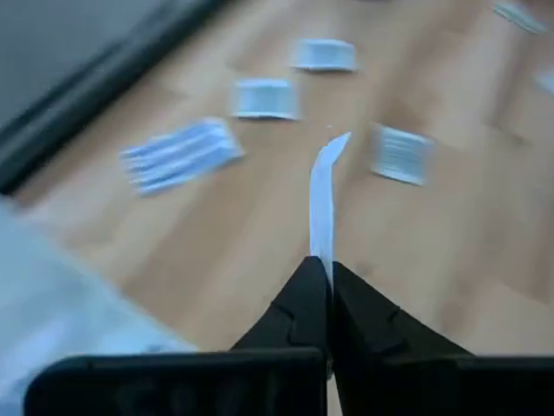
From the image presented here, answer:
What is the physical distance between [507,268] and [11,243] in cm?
34.4

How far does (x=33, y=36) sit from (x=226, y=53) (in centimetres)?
22.0

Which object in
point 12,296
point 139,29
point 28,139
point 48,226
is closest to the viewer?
point 12,296

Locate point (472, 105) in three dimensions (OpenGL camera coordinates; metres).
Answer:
(0.193, 0.100, -0.361)

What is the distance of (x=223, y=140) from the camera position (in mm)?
340

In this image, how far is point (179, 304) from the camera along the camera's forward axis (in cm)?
26.6

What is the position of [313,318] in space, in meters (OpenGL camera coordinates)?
(0.007, -0.021, -0.070)

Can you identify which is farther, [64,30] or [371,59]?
[64,30]

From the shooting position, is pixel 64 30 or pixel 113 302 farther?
pixel 64 30

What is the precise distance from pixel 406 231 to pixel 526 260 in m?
0.092

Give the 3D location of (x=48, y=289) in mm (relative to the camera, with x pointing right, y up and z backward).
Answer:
(-157, -56, -265)

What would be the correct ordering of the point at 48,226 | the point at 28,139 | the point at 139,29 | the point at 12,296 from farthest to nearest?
the point at 139,29, the point at 28,139, the point at 48,226, the point at 12,296

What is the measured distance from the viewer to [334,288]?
0.283ft

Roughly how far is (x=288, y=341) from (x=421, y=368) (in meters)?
0.023

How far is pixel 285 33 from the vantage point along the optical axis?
0.422 metres

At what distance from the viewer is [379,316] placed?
0.071 meters

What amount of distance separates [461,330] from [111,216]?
273mm

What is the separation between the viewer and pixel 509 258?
277mm

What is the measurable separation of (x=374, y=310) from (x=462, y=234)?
250 millimetres

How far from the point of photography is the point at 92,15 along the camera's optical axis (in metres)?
0.446

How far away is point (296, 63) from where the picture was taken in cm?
39.3

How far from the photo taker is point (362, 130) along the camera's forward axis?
346mm

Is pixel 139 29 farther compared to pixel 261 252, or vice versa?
pixel 139 29
